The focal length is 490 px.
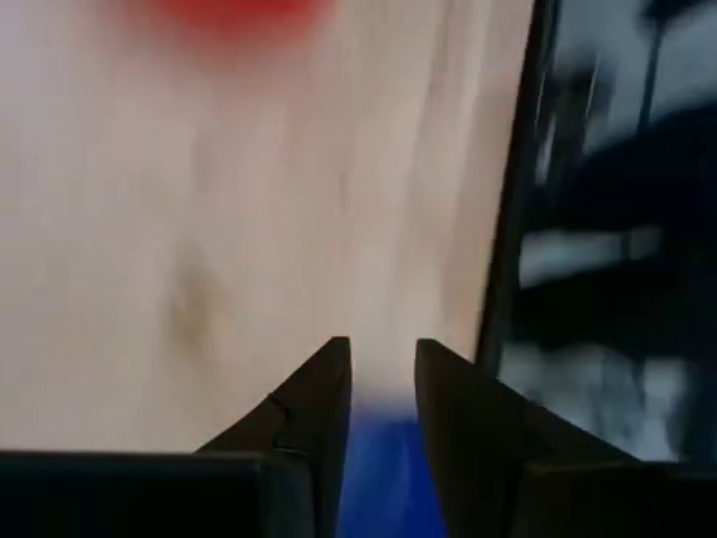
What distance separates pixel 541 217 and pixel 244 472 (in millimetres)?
408

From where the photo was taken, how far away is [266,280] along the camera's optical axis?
0.284m

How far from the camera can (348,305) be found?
1.044 feet

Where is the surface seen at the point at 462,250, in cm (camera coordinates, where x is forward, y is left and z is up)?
(37.9, -8.0, 1.4)

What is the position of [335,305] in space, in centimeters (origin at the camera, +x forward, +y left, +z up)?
(31.2, 1.5, -2.4)

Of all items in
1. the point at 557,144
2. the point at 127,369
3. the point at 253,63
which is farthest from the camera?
the point at 557,144

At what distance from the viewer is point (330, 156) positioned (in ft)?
1.010

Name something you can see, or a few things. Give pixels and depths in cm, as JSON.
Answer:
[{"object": "blue bowl", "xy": [380, 459], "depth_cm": 33.6}]

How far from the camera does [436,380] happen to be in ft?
0.282

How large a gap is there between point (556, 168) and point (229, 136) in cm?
27.7

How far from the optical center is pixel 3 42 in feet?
0.679

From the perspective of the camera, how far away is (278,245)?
11.34 inches

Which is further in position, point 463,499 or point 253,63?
point 253,63

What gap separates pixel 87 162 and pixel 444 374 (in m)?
0.215

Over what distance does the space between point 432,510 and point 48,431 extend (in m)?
0.268

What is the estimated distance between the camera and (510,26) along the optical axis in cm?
40.6

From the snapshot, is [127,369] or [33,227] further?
[127,369]

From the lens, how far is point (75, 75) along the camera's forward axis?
22.4 cm
